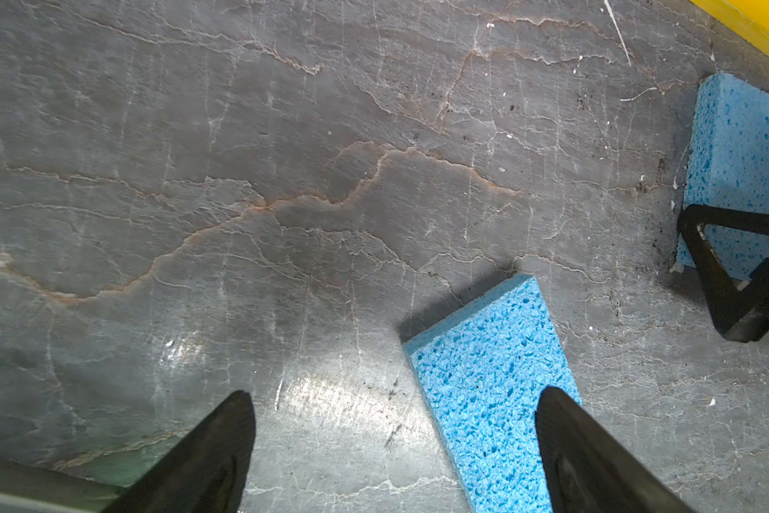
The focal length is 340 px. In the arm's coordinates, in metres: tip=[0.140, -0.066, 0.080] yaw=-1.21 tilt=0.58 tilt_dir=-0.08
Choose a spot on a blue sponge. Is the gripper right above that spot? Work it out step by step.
Blue sponge: at (486, 359)
Going straight down, the gripper lands at: (350, 340)
Gap right in the picture ≈ 0.065 m
Gap up in the picture ≈ -0.009 m
Picture right, in the arm's axes = (cos(yaw), sin(yaw)) = (cos(-1.21), sin(-1.21)) = (0.353, -0.936)
Picture up, in the arm's axes = (-sin(yaw), cos(yaw)) = (0.936, 0.353)
Move = gap right * picture right + gap up * picture up = 0.065 * (0.353, -0.936) + (-0.009) * (0.936, 0.353) = (0.015, -0.064) m
Goal = tip + move = (0.140, -0.066) + (0.015, -0.064) = (0.155, -0.130) m
Distance to move = sqrt(0.015^2 + (-0.064)^2) = 0.066 m
Lined up (within 0.02 m)? 0.066 >= 0.02, so no
